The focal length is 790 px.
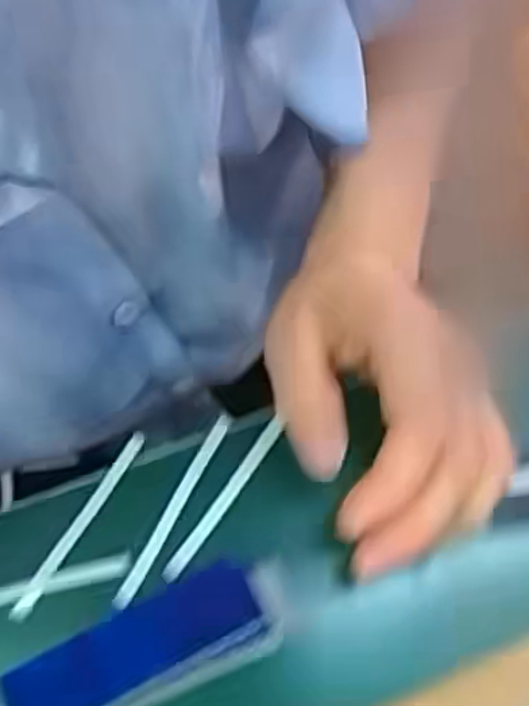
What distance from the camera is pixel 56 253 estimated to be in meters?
0.301

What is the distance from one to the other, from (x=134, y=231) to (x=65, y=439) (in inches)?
3.67

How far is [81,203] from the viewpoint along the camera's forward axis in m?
0.286

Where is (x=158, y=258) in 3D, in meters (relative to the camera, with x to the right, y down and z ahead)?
(-0.042, -0.038, 0.318)

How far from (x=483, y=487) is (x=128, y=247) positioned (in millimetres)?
161

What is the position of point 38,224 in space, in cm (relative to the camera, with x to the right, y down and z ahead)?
(-8.2, -4.6, 28.7)

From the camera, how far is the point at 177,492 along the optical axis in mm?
303

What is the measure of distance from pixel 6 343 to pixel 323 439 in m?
0.126

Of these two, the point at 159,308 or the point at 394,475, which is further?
the point at 159,308

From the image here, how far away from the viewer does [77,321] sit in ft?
1.032

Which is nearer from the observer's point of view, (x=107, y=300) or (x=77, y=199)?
(x=77, y=199)

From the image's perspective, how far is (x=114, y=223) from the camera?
29.8cm

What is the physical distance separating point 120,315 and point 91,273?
2.8 centimetres

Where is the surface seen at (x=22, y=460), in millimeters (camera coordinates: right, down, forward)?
(-97, 43, 315)

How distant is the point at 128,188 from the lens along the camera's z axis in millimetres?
282

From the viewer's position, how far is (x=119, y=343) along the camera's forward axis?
345 mm

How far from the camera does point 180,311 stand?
1.146ft

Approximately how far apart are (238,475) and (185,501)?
0.023m

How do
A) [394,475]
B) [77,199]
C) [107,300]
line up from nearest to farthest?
[394,475] < [77,199] < [107,300]

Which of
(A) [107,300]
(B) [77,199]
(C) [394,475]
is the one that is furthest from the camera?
(A) [107,300]

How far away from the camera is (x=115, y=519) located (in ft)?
1.001

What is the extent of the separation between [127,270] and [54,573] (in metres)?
0.121
